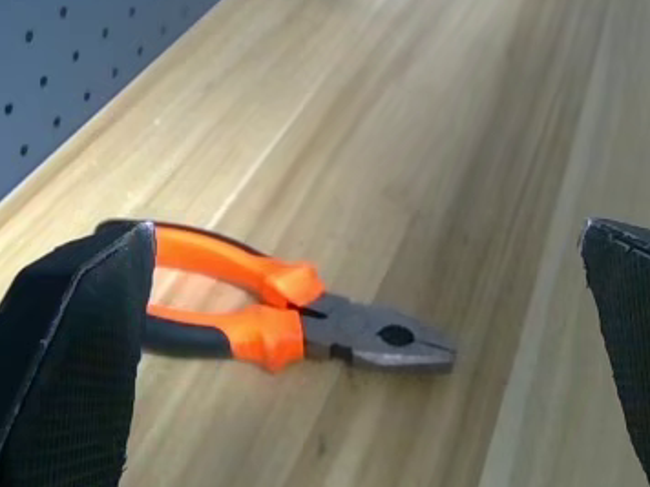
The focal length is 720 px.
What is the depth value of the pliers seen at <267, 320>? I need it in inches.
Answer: 10.4
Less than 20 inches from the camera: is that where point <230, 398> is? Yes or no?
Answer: Yes
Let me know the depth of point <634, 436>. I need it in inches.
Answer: 3.7
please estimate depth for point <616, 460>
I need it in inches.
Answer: 9.4
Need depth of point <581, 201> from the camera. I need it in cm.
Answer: 32.8
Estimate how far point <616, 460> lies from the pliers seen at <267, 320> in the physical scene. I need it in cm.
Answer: 12.4
